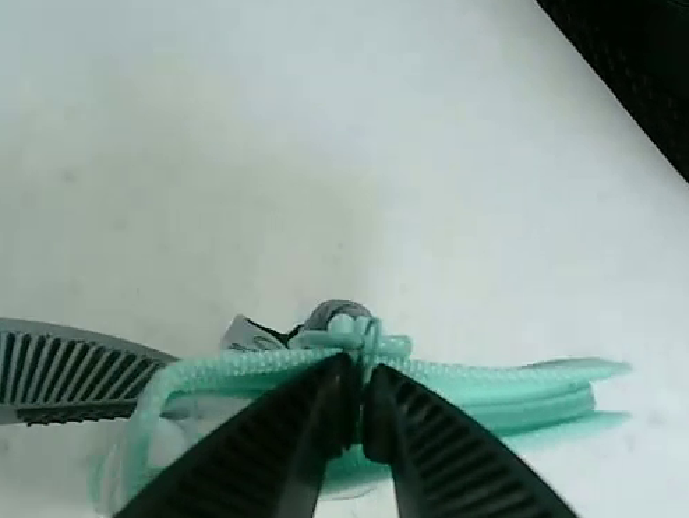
**What is the depth value of the spot at (18, 196)?**
approximately 31.9 centimeters

**How far away does the spot at (17, 198) sit from the point where this was shot?**
approximately 31.9 centimeters

**Estimate the distance between the camera and the spot at (91, 457).**
approximately 29.5 centimeters

**I'm wondering how far the spot at (18, 196) is from the spot at (91, 457).**
approximately 13.0 centimeters

